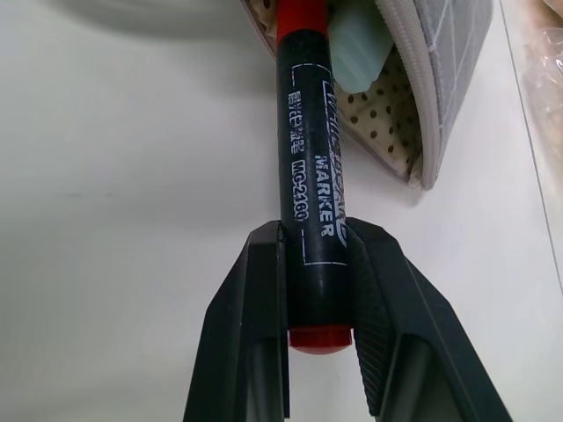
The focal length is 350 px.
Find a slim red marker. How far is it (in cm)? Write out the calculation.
Position in the image: (309, 166)
Edge pixels: (280, 178), (341, 174)
Size in pixels = sqrt((341 - 280)**2 + (178 - 174)**2) = 61 px
True size ~ 1.7 cm
Distance from the camera = focal length * true size / size in pixels = 350 * 1.7 / 61 = 9.8 cm
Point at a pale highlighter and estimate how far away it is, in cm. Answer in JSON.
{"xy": [359, 48], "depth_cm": 11.9}
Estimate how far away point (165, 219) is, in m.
0.127
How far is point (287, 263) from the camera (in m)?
0.087
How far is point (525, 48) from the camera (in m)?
0.267
